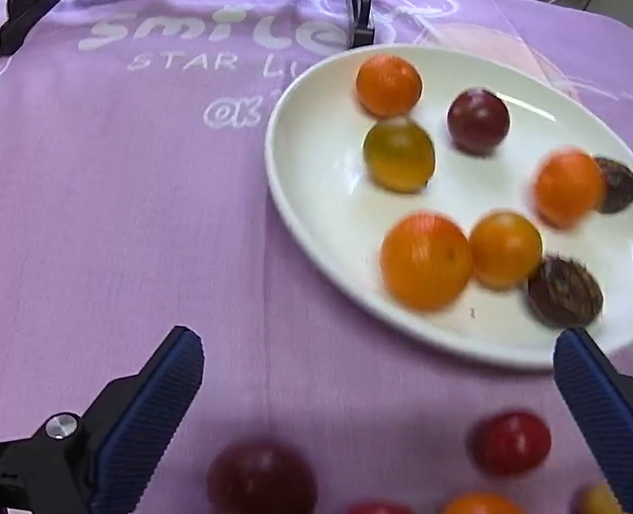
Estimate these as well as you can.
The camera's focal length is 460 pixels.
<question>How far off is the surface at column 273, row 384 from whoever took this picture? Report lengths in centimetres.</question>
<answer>18.8</answer>
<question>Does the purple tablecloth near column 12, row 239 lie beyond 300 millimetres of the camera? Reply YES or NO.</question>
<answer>NO</answer>
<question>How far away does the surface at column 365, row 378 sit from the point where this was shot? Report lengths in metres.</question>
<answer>0.193</answer>
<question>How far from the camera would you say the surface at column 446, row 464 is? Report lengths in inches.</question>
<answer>6.7</answer>
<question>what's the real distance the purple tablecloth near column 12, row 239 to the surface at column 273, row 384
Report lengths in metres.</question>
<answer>0.162</answer>
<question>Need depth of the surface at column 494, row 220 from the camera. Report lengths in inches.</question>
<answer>8.0</answer>
